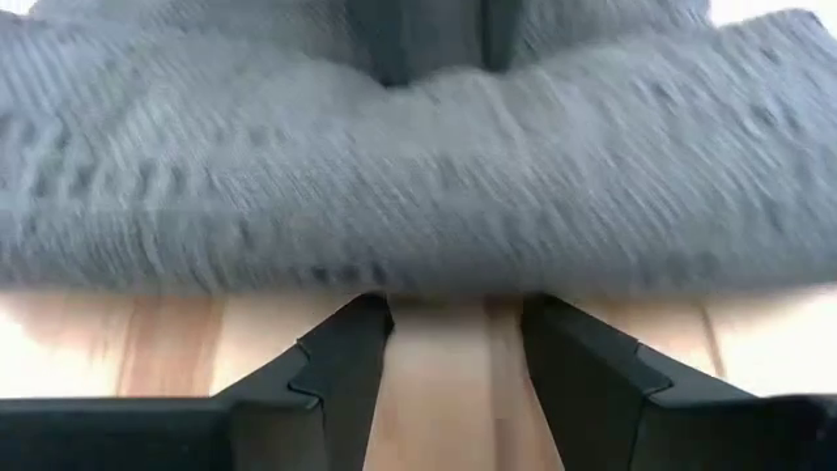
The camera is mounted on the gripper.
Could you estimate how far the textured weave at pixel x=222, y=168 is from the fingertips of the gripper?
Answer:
approximately 6.5 cm
